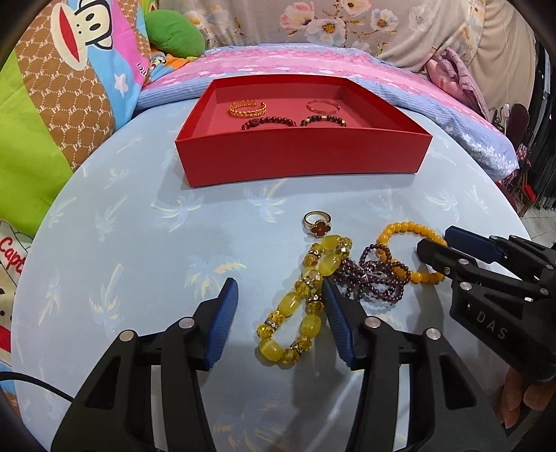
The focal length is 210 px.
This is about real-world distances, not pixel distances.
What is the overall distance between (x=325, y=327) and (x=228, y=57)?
33.49 inches

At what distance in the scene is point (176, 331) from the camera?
67 millimetres

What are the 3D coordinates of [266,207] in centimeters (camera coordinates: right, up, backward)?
(-0.9, 1.4, -16.8)

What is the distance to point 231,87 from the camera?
30.6cm

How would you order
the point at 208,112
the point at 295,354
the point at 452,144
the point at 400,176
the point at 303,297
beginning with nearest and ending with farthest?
the point at 295,354 → the point at 303,297 → the point at 400,176 → the point at 208,112 → the point at 452,144

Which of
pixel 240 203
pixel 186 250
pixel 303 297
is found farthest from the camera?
pixel 240 203

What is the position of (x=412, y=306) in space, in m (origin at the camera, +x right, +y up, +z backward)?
(0.089, -0.053, -0.114)

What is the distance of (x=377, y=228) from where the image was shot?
0.507 ft

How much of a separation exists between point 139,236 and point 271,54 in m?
0.817

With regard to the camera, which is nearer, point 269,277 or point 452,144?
point 269,277

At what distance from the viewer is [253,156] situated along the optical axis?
16.5 cm

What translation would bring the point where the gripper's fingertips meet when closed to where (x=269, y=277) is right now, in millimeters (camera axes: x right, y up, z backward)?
(-5, 3, 0)

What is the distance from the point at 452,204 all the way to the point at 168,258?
274 mm

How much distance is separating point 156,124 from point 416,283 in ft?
1.333

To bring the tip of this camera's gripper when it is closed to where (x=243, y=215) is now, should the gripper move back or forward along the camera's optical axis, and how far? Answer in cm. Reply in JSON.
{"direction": "forward", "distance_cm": 3.2}

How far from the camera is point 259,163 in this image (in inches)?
6.73

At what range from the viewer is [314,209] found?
16.6 centimetres

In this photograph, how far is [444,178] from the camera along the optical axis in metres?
0.202

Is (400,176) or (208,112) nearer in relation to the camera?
(400,176)

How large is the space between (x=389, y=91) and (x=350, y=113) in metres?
0.168

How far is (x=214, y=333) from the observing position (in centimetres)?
7.3

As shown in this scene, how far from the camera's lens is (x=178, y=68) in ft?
1.694

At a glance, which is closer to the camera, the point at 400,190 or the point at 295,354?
the point at 295,354

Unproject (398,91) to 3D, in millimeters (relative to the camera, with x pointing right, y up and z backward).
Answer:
(267, 298, -350)

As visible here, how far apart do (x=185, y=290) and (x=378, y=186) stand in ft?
0.607

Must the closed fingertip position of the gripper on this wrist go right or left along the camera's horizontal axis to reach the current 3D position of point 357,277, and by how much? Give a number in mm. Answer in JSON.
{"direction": "right", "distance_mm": 46}

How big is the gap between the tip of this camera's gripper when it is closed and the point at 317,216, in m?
0.061
